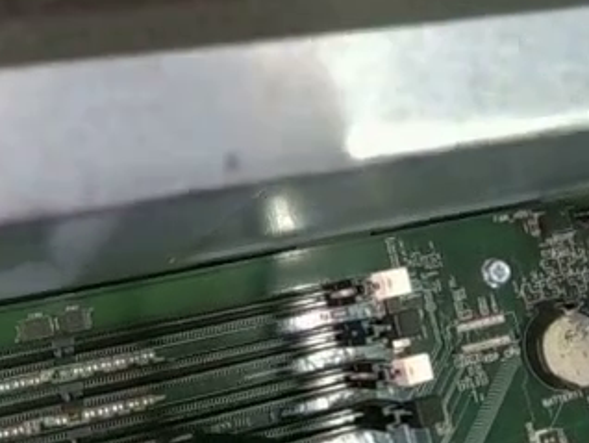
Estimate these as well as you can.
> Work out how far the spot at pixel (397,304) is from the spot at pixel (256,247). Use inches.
~1.5 inches
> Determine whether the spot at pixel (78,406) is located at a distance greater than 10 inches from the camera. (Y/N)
N
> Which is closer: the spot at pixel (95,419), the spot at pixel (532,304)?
the spot at pixel (95,419)
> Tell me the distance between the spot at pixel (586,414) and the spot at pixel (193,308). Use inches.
~4.5 inches
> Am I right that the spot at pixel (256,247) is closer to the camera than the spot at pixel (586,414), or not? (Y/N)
Y
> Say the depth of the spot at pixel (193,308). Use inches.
~7.1 inches
